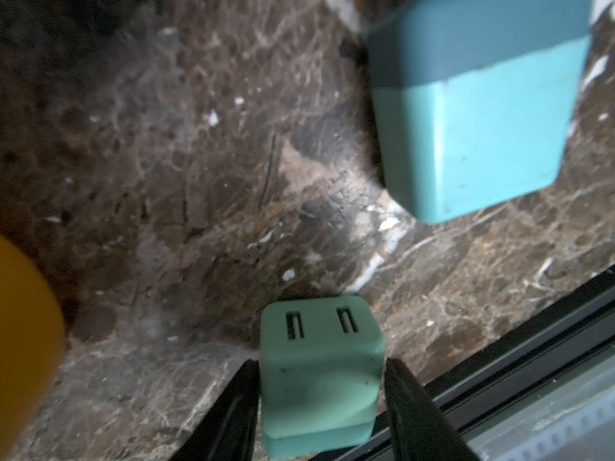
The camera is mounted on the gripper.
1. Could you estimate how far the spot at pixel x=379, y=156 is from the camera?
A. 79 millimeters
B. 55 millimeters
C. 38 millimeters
A
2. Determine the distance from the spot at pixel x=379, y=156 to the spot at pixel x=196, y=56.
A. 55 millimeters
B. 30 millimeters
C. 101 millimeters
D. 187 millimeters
A
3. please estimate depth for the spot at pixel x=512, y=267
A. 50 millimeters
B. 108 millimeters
B
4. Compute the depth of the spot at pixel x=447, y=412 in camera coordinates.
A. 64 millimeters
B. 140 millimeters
B
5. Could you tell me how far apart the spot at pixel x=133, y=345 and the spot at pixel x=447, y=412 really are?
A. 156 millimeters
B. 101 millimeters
A
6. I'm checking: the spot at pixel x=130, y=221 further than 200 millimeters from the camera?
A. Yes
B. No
B
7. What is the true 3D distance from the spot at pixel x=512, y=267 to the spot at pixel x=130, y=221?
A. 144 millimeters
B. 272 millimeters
A
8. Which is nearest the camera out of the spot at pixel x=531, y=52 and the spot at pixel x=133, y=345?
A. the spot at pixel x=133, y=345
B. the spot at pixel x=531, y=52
B
